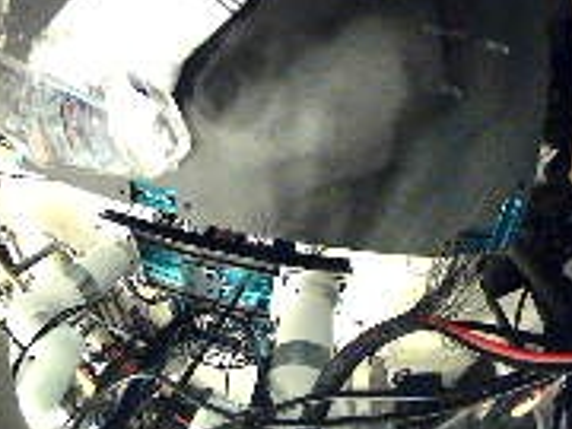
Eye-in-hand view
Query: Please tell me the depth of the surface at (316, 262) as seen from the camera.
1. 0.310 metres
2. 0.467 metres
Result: 2
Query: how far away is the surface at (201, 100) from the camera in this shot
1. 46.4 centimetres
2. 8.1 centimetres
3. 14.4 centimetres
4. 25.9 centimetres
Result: 4
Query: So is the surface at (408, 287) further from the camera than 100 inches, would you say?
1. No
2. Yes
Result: 1
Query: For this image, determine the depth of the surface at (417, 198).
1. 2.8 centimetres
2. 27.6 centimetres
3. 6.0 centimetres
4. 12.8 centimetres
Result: 2
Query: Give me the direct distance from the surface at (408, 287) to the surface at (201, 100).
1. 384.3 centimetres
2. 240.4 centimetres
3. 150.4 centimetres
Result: 3
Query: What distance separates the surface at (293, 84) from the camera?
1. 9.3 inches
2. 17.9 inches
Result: 1
